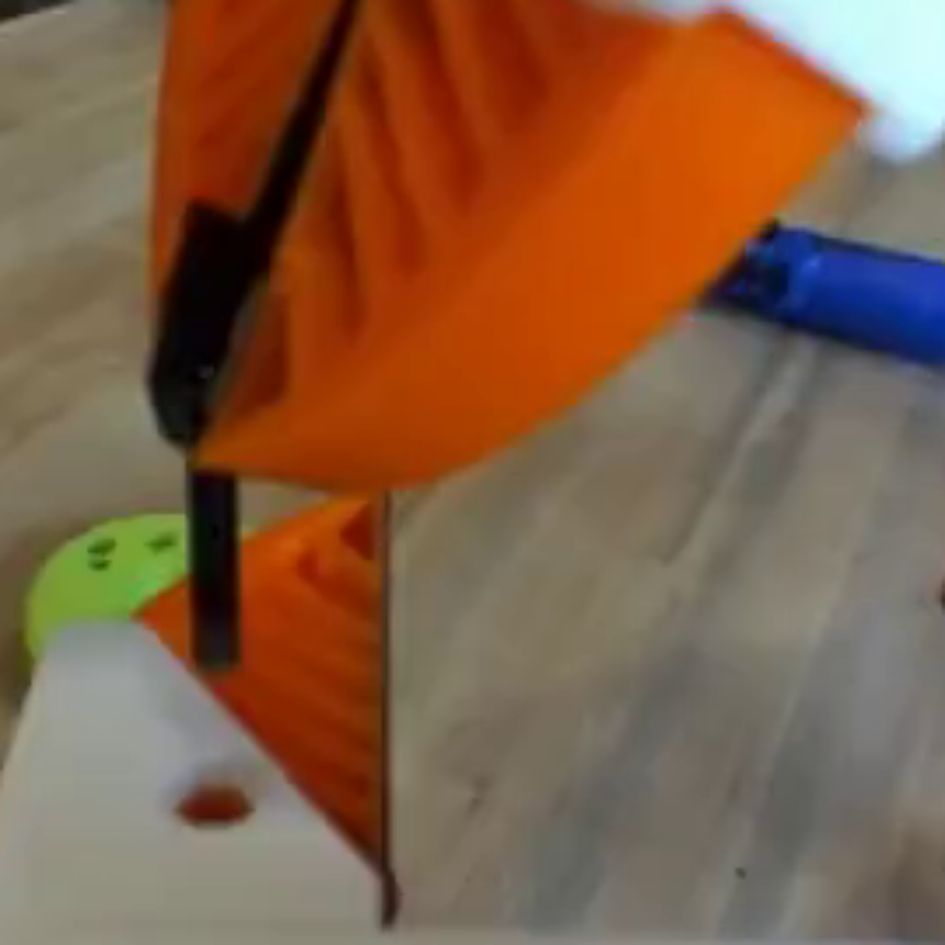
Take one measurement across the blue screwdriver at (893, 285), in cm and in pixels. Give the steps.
Physical size ~ 4.5 cm
Edges: (877, 347), (902, 252)
Apparent size = sqrt((902 - 877)**2 + (347 - 252)**2) = 98 px
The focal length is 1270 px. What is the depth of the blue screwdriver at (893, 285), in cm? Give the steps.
Distance from the camera = focal length * physical size / apparent size = 1270 * 4.5 / 98 = 58.3 cm
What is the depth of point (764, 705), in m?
0.409
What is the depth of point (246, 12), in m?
0.124
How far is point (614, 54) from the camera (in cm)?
8.0
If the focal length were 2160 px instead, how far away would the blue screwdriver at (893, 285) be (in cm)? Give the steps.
Distance from the camera = focal length * physical size / apparent size = 2160 * 4.5 / 98 = 99.2 cm
